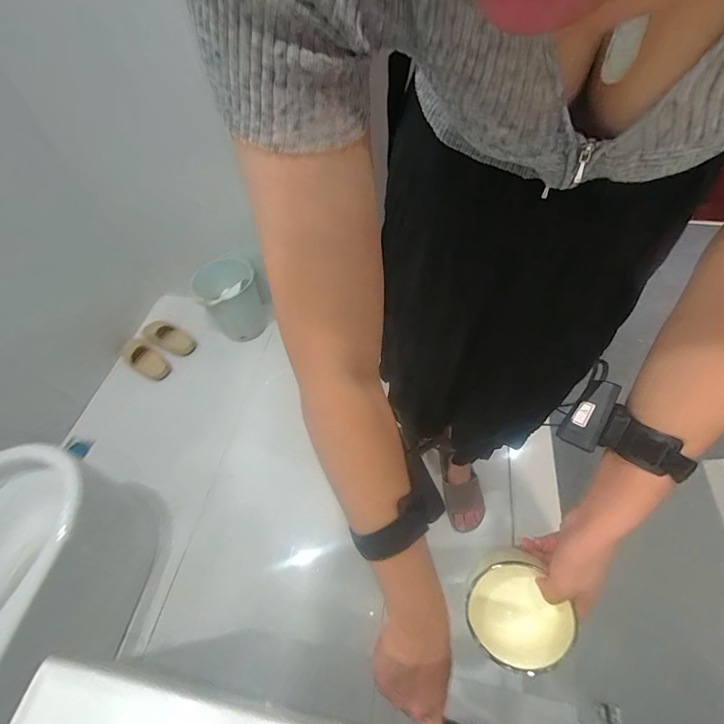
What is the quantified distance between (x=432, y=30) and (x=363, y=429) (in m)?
0.243

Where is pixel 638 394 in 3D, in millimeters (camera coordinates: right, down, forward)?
(254, 30, 322)

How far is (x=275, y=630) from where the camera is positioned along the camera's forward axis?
3.377ft

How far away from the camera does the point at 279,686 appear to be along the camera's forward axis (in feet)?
3.101

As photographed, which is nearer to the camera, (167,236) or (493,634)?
(493,634)

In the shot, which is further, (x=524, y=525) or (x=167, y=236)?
(x=167, y=236)

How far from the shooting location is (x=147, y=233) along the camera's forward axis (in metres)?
1.046

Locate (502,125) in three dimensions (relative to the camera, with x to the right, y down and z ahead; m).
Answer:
(0.093, -0.157, 0.233)

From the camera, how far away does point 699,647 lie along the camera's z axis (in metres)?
0.360

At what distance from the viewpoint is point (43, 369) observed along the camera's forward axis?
1037 millimetres

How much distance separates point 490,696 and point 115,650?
90.8 cm

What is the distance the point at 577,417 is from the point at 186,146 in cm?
131.9

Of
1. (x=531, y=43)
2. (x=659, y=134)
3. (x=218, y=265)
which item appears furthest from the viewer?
(x=218, y=265)

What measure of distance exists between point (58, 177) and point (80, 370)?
0.892m

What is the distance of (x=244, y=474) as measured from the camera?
121.2 cm

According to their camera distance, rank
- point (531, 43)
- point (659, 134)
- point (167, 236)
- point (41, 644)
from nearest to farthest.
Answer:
point (531, 43) < point (659, 134) < point (41, 644) < point (167, 236)

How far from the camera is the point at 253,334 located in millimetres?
1422

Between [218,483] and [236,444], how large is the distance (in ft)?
0.456

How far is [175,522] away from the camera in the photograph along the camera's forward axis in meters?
1.077

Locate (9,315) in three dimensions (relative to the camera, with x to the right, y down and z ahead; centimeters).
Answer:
(-67.8, -8.9, 67.7)

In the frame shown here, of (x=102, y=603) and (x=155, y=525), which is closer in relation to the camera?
(x=102, y=603)

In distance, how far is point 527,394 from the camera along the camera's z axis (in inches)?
24.38

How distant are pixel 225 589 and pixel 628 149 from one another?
1293 mm
